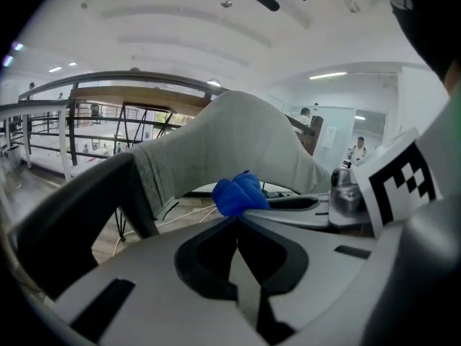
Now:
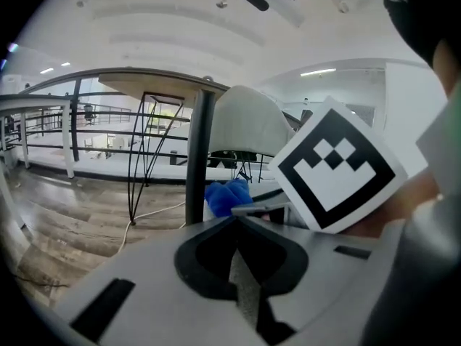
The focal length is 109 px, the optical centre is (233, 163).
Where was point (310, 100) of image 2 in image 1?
[320, 105]
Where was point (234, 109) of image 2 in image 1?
[222, 127]
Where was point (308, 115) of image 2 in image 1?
[317, 122]
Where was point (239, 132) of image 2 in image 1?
[232, 158]
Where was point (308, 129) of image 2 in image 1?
moved
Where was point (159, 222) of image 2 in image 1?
hidden
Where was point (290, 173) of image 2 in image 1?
moved
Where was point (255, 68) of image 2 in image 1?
[263, 71]
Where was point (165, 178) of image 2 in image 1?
hidden
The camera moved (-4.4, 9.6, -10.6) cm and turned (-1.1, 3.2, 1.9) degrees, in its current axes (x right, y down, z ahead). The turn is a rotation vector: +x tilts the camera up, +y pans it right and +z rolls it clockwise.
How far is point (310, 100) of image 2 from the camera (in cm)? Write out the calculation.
Match in image 1: (320, 105)
Lens distortion: too large to triangulate
Depth ≈ 305.0 cm
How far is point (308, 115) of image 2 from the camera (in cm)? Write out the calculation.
Match in image 1: (317, 122)
Lens distortion: too large to triangulate
Depth ≈ 157.6 cm
